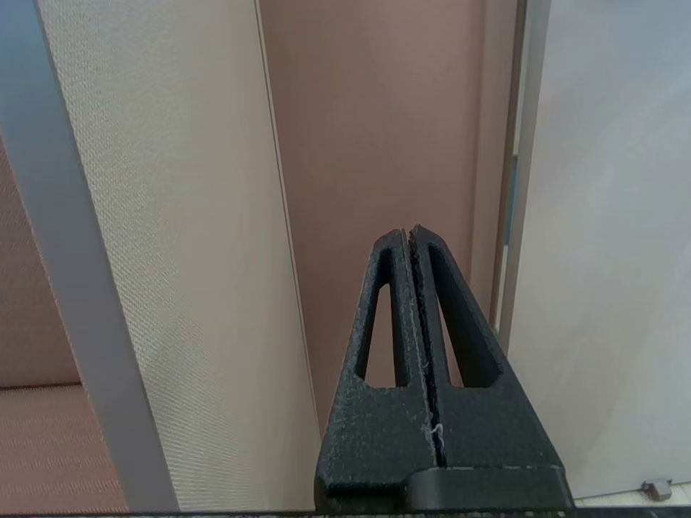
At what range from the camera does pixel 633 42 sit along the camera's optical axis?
463 millimetres

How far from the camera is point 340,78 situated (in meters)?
0.519

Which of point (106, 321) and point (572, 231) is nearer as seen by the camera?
point (106, 321)

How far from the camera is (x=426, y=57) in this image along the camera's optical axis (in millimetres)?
513

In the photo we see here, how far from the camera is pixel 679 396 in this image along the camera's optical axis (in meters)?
0.703

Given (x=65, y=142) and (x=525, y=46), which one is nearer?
(x=65, y=142)

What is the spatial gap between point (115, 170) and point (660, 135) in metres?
0.567

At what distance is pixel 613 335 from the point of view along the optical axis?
0.638 meters

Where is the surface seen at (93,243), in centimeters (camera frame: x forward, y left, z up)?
(13.9, 7.3, 0.4)

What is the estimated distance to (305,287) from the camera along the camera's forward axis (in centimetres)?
64.4

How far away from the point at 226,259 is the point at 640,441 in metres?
0.798

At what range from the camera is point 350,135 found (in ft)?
1.803

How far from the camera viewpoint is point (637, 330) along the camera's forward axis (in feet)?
2.086

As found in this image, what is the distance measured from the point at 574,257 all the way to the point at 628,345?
187 mm

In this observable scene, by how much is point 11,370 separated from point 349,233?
464mm

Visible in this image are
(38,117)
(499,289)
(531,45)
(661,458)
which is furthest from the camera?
(661,458)

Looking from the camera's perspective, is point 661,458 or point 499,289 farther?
point 661,458

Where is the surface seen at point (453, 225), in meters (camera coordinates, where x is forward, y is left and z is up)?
(0.610, -0.143, 0.044)

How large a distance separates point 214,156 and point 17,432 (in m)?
0.526

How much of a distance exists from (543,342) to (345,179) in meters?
0.353

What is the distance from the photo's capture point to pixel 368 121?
21.40 inches

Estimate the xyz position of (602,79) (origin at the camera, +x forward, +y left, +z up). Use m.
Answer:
(0.480, -0.271, 0.189)

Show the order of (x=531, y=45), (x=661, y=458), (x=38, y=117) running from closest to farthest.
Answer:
(x=38, y=117) → (x=531, y=45) → (x=661, y=458)
